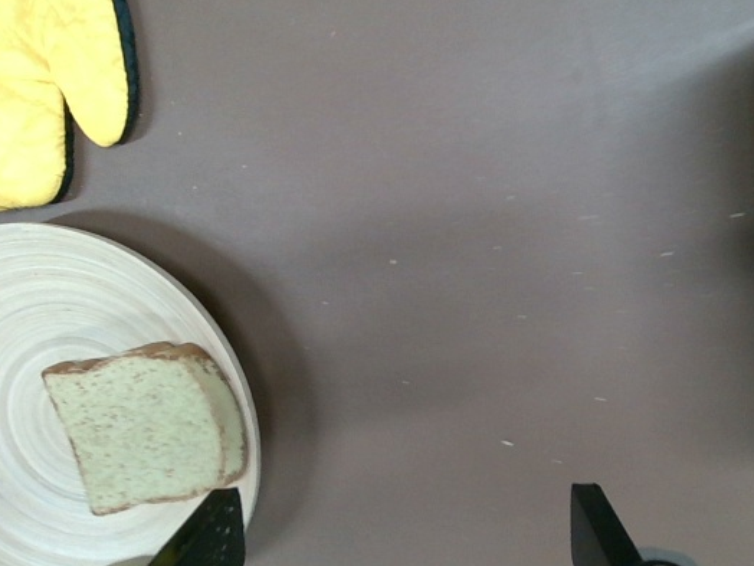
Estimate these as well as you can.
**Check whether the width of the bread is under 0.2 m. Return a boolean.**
true

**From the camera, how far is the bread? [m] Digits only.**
0.378

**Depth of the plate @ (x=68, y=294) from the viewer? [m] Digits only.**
0.397

